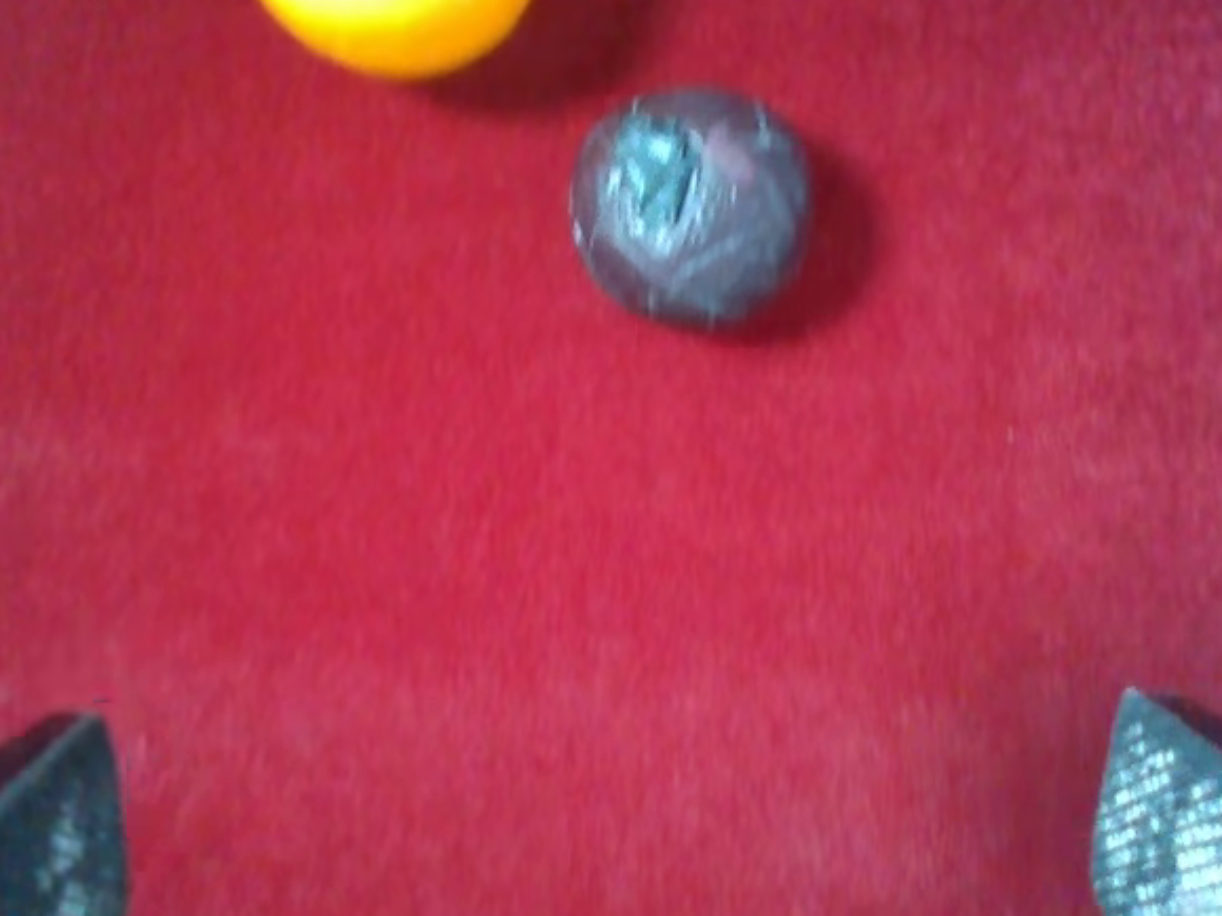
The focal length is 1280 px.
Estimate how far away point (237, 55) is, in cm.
34.3
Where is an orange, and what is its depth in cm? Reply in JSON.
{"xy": [385, 17], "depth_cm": 28.3}
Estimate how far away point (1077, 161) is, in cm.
33.9
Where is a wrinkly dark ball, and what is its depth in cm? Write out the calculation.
Pixel: (689, 186)
Edge pixels: (570, 208), (809, 208)
Span in the image = 809 - 570 = 239 px
Real span ≈ 5.6 cm
Depth = focal length * real span / span in the image = 1280 * 5.6 / 239 = 30.0 cm
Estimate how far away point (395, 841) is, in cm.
35.7
